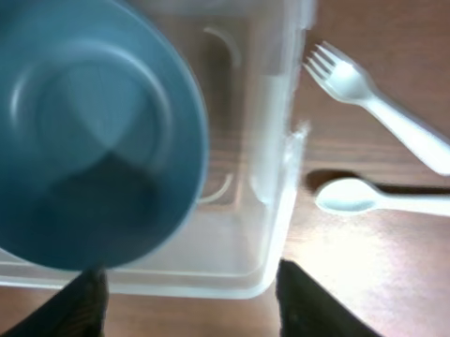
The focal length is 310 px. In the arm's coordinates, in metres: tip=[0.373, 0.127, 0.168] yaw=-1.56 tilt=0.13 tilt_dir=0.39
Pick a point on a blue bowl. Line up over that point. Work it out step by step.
Blue bowl: at (61, 113)
Where the gripper would land: (192, 179)
Gap right in the image ≈ -0.104 m
Gap up in the image ≈ 0.030 m
Image right, in the arm's axes = (cos(yaw), sin(yaw)) = (cos(-1.56), sin(-1.56)) = (0.011, -1.000)
Image up, in the arm's axes = (-sin(yaw), cos(yaw)) = (1.000, 0.011)
Move = gap right * image right + gap up * image up = -0.104 * (0.011, -1.000) + 0.030 * (1.000, 0.011) = (0.029, 0.104) m
Target = tip + move = (0.373, 0.127) + (0.029, 0.104) = (0.402, 0.231) m
Distance to move = sqrt(0.029^2 + 0.104^2) = 0.108 m
Already lined up (within 0.02 m)? 0.108 >= 0.02, so no
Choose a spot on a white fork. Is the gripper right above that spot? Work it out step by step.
White fork: at (340, 76)
Where the gripper would land: (192, 179)
Gap right in the image ≈ 0.112 m
Gap up in the image ≈ 0.058 m
Image right, in the arm's axes = (cos(yaw), sin(yaw)) = (cos(-1.56), sin(-1.56)) = (0.011, -1.000)
Image up, in the arm's axes = (-sin(yaw), cos(yaw)) = (1.000, 0.011)
Move = gap right * image right + gap up * image up = 0.112 * (0.011, -1.000) + 0.058 * (1.000, 0.011) = (0.059, -0.111) m
Target = tip + move = (0.373, 0.127) + (0.059, -0.111) = (0.432, 0.016) m
Distance to move = sqrt(0.059^2 + (-0.111)^2) = 0.126 m
Lined up (within 0.02 m)? 0.126 >= 0.02, so no
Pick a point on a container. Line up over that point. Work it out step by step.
Container: at (236, 37)
Where the gripper would land: (192, 179)
Gap right in the image ≈ 0.031 m
Gap up in the image ≈ 0.086 m
Image right, in the arm's axes = (cos(yaw), sin(yaw)) = (cos(-1.56), sin(-1.56)) = (0.011, -1.000)
Image up, in the arm's axes = (-sin(yaw), cos(yaw)) = (1.000, 0.011)
Move = gap right * image right + gap up * image up = 0.031 * (0.011, -1.000) + 0.086 * (1.000, 0.011) = (0.086, -0.030) m
Target = tip + move = (0.373, 0.127) + (0.086, -0.030) = (0.459, 0.097) m
Distance to move = sqrt(0.086^2 + (-0.030)^2) = 0.091 m
Already lined up (within 0.02 m)? 0.091 >= 0.02, so no
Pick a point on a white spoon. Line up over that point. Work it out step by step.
White spoon: at (349, 197)
Where the gripper would land: (192, 179)
Gap right in the image ≈ 0.137 m
Gap up in the image ≈ -0.044 m
Image right, in the arm's axes = (cos(yaw), sin(yaw)) = (cos(-1.56), sin(-1.56)) = (0.011, -1.000)
Image up, in the arm's axes = (-sin(yaw), cos(yaw)) = (1.000, 0.011)
Move = gap right * image right + gap up * image up = 0.137 * (0.011, -1.000) + (-0.044) * (1.000, 0.011) = (-0.042, -0.137) m
Target = tip + move = (0.373, 0.127) + (-0.042, -0.137) = (0.331, -0.010) m
Distance to move = sqrt((-0.042)^2 + (-0.137)^2) = 0.143 m
Already lined up (within 0.02 m)? 0.143 >= 0.02, so no
